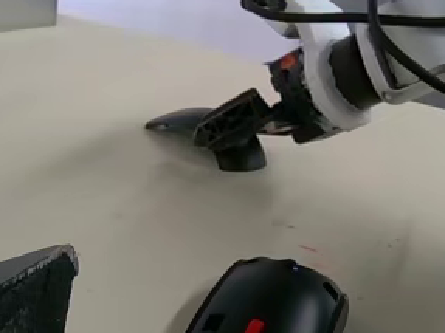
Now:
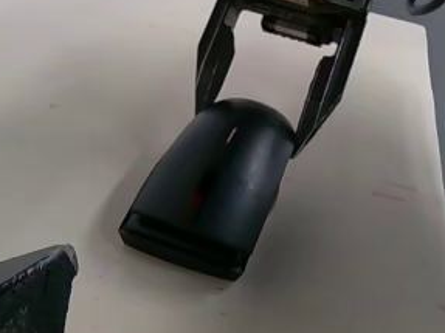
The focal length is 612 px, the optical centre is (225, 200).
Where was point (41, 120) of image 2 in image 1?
[105, 232]
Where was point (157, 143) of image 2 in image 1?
[221, 258]
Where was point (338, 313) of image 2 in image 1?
out of view
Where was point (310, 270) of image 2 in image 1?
out of view
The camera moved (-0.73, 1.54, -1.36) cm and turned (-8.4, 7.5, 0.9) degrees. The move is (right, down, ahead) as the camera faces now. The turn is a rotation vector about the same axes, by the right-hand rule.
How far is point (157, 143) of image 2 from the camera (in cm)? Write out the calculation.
Match in image 1: (221, 258)
Lens distortion: small
Without the rotation = (221, 258) rotated by (8.4, -7.5, -0.9) degrees = (141, 169)
Shift in y = 169 - 143 = 26 px
Pixels from centre = 169 - 200 = -31 px
Depth = (focal length * move down - pixels from centre * move ahead) / shift = (612 * 1.54 - (-31) * (-1.36)) / 26 = (942.48 - 42.16) / 26 = 900.32 / 26 = 34.6 cm
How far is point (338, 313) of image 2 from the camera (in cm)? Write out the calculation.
Match in image 1: out of view, so can't triangulate
Depth by eye: about 25.2 cm
